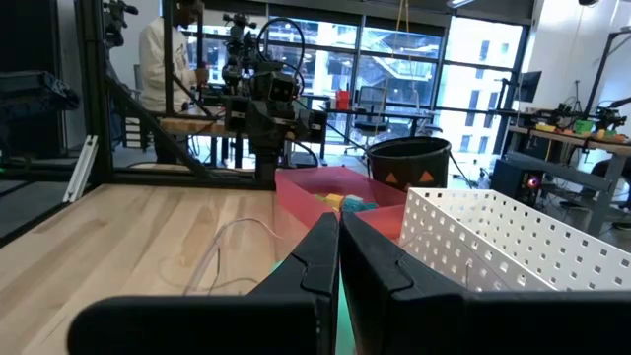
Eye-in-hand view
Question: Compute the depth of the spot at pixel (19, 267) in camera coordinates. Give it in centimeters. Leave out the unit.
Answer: 40

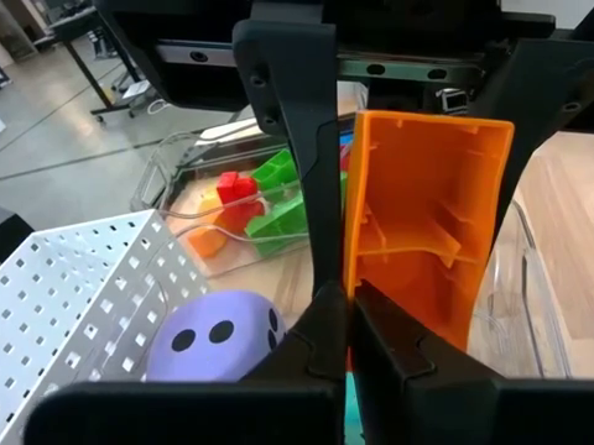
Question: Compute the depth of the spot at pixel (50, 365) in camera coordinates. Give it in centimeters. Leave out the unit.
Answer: 23

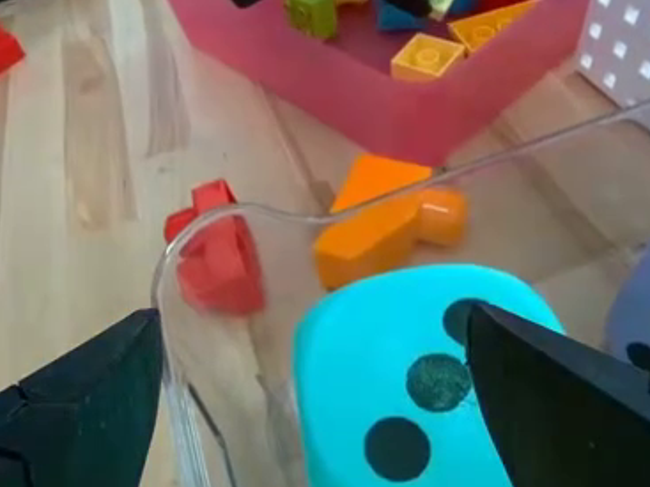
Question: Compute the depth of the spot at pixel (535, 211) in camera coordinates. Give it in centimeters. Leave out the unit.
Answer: 30

